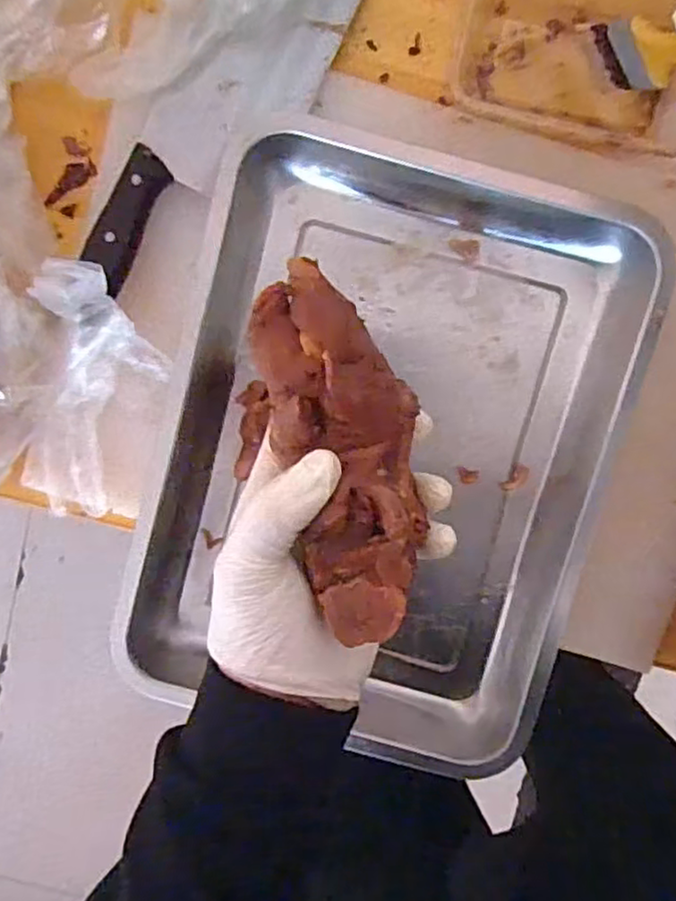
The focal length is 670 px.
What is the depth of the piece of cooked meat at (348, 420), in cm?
29.0
